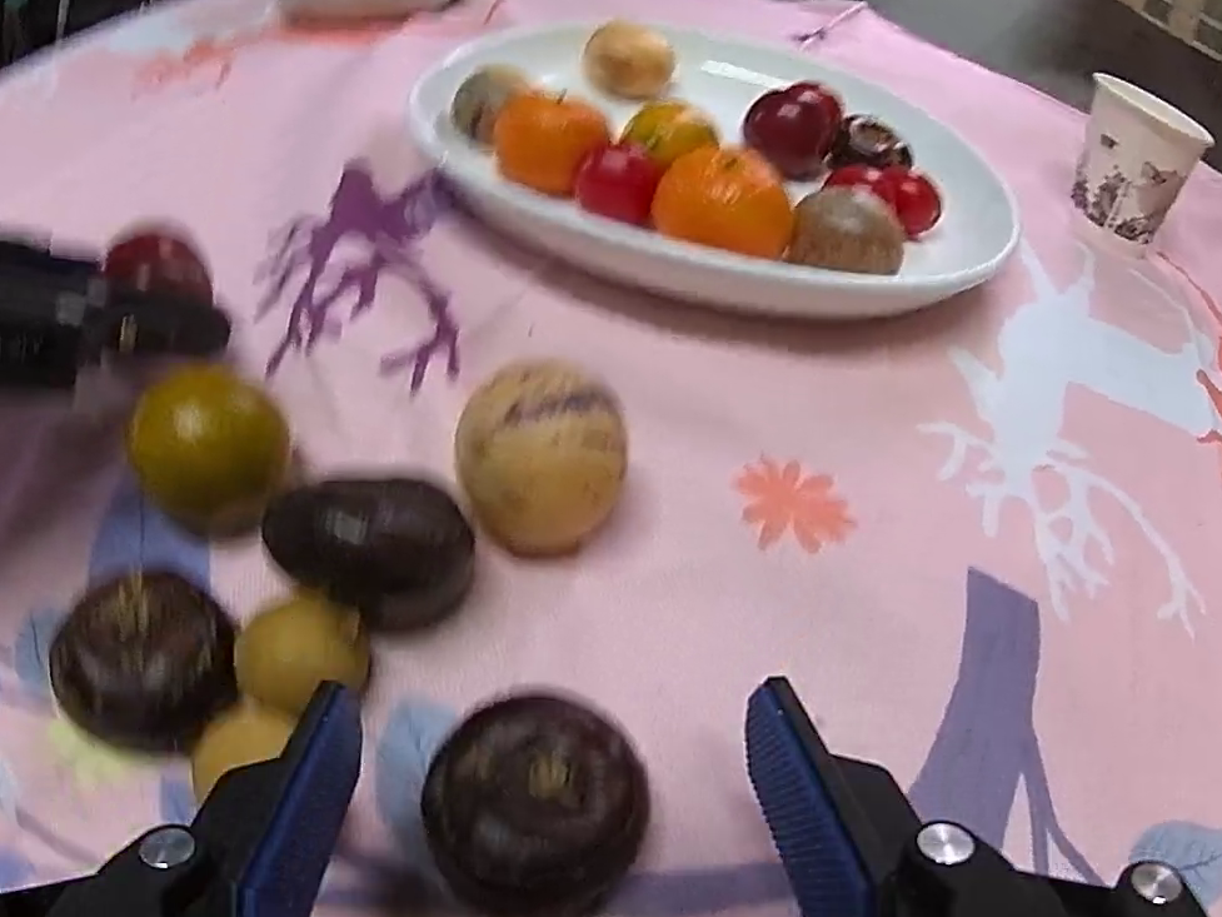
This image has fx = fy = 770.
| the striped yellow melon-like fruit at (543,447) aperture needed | 3.7 centimetres |
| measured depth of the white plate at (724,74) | 35.8 centimetres |
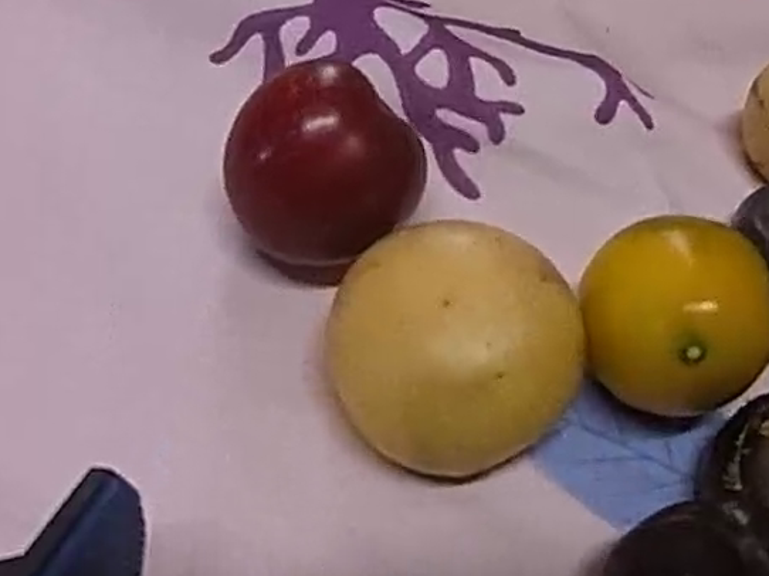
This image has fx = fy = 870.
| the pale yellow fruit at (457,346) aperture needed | 4.4 centimetres |
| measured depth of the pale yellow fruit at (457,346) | 14.1 centimetres |
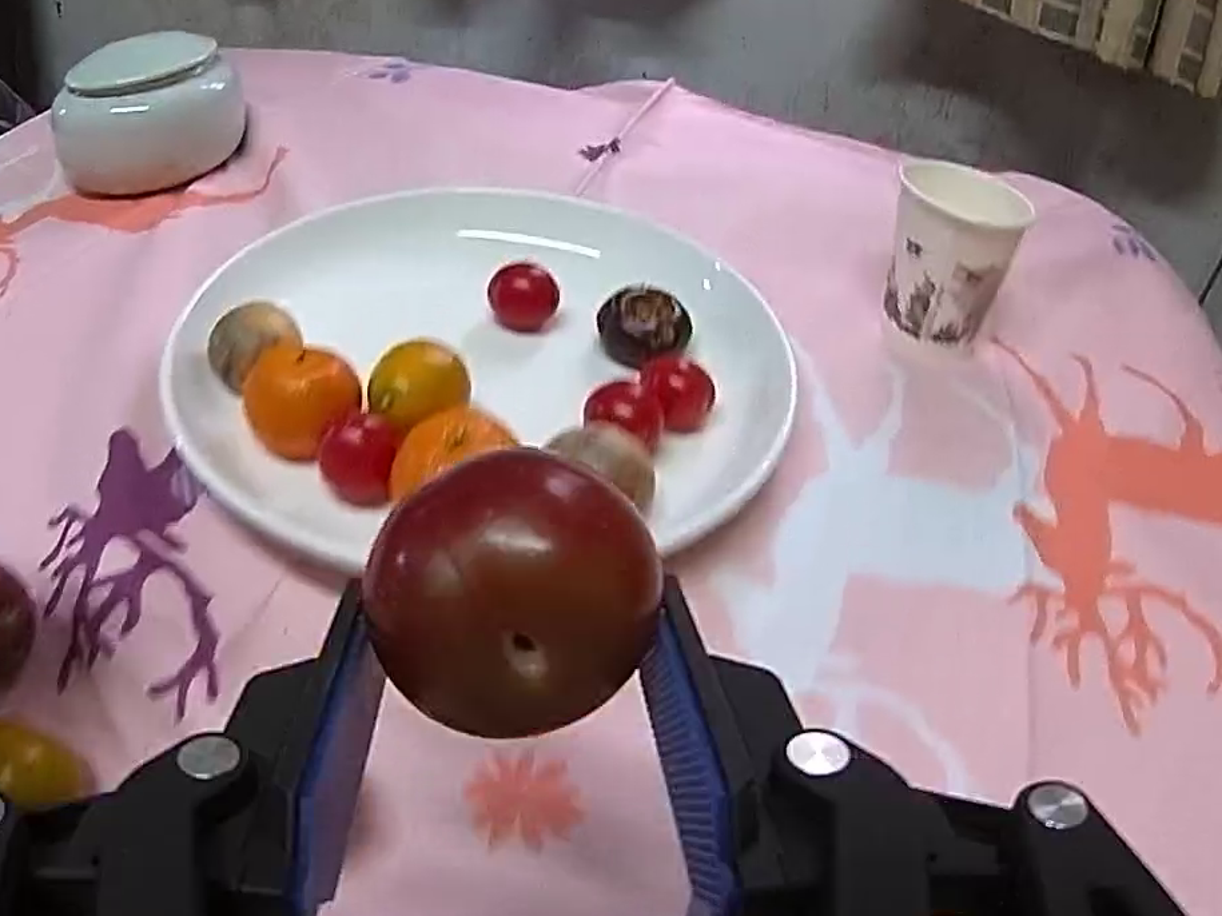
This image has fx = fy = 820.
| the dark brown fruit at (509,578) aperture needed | 3.9 centimetres |
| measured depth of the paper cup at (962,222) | 32.3 centimetres |
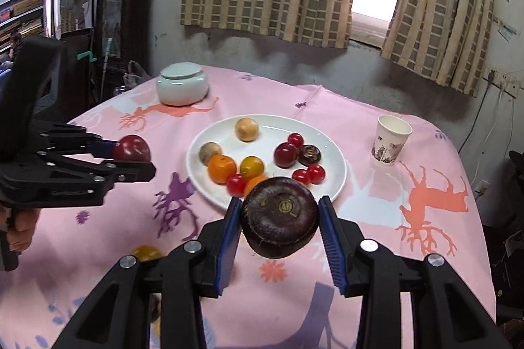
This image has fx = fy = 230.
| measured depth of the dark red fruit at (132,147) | 17.2 centimetres |
